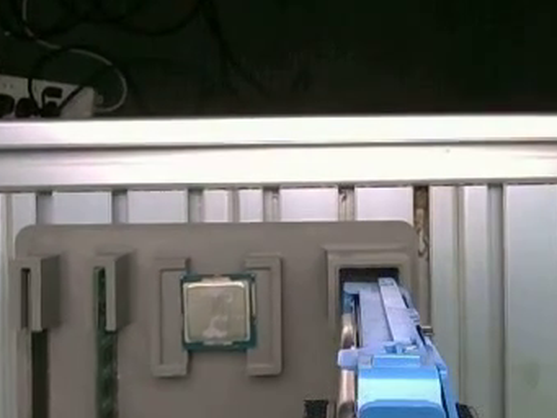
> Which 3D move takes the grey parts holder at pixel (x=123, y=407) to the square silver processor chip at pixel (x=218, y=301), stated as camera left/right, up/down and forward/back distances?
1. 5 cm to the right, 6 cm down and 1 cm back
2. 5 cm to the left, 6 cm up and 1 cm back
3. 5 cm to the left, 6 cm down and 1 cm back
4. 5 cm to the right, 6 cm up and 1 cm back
4.
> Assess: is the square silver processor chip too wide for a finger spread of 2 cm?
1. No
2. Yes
2.
